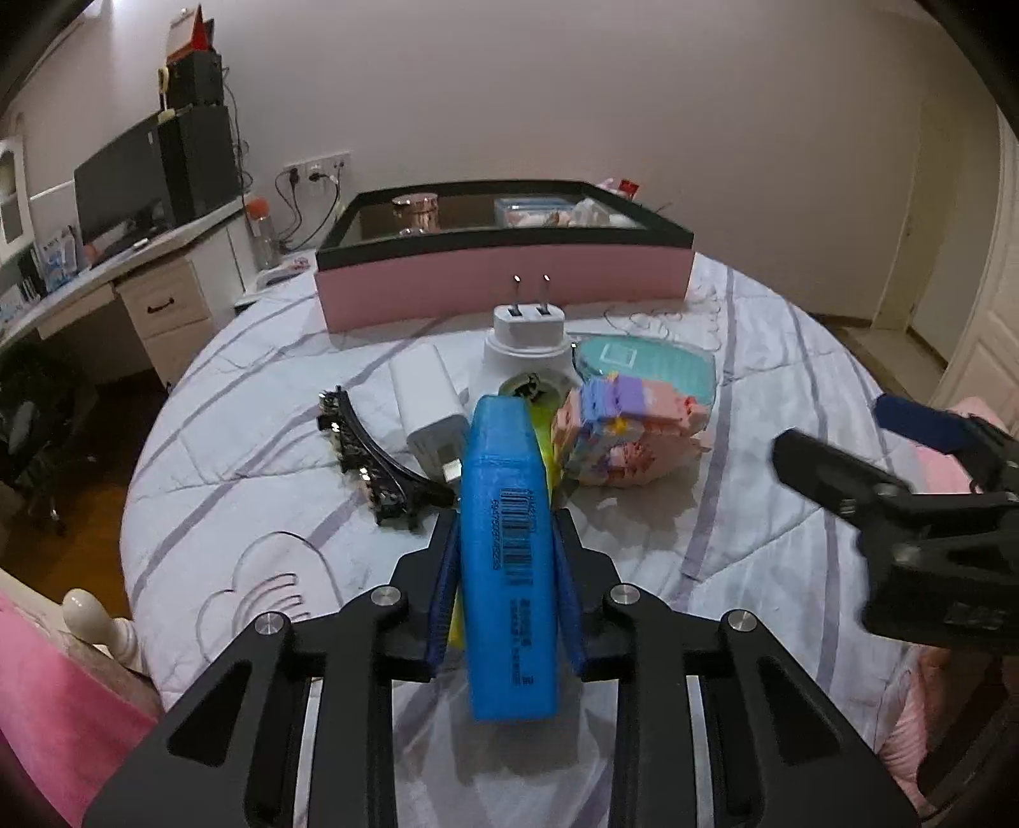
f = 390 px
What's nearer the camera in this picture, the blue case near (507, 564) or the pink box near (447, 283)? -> The blue case
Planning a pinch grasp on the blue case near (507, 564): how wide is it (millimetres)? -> Approximately 24 mm
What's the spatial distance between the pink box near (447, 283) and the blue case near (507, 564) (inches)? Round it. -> Approximately 8 in
